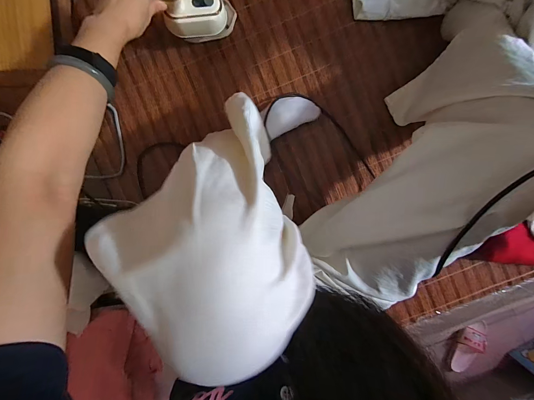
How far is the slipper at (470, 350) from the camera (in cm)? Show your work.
Opposite edges: (477, 322), (462, 372)
True span across the view ≈ 19.4 cm
Span in the image = √((477 - 462)² + (372 - 322)²) = 52 px
Focal length ≈ 260 px
Depth = focal length · true span / span in the image = 260 · 19.4 / 52 = 97.0 cm
